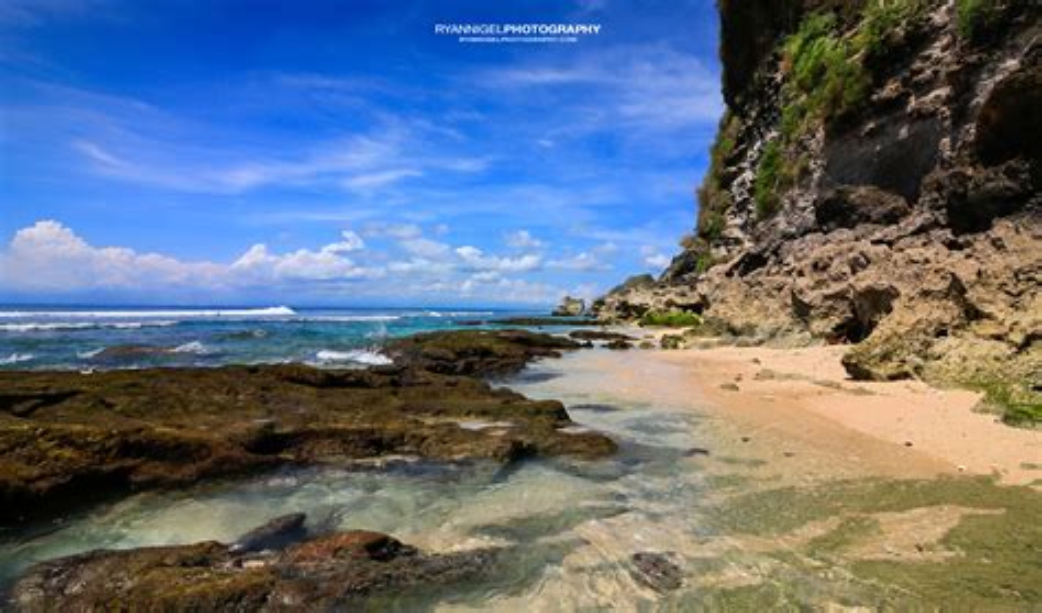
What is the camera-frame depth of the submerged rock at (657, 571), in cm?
465.6
